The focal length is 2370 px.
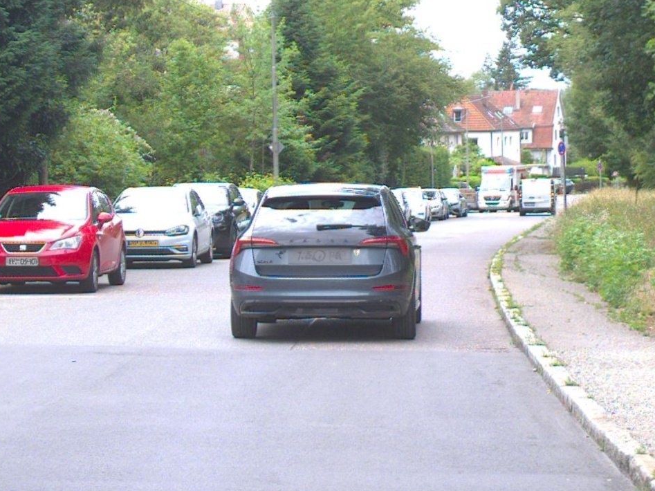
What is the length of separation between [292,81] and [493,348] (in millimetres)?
58245

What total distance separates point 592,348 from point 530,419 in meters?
4.57

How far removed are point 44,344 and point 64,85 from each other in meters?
16.5

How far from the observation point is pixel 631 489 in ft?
38.4

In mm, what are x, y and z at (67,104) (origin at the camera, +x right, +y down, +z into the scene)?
(-4683, -2524, 42516)

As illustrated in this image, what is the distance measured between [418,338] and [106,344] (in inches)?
111

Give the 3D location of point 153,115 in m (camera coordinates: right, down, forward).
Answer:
(-4.34, -3.20, 58.91)

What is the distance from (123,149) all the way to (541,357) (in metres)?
31.7

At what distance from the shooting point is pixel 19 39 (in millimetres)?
35583

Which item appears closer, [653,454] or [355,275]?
[653,454]

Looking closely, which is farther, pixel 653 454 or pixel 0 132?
pixel 0 132

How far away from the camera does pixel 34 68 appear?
35.5 metres

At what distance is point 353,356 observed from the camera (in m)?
20.0

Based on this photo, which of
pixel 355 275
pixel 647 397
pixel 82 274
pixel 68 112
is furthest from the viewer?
pixel 68 112

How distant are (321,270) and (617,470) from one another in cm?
874

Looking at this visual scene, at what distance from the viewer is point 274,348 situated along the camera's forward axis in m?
21.1

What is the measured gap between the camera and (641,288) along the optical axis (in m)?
26.7

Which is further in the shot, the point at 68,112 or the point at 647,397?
the point at 68,112

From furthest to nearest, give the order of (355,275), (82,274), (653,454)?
1. (82,274)
2. (355,275)
3. (653,454)

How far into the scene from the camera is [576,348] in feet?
64.1

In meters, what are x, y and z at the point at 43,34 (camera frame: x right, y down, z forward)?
(-4.29, -3.18, 35.75)

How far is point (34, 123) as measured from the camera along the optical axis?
123ft

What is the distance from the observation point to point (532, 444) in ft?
44.6
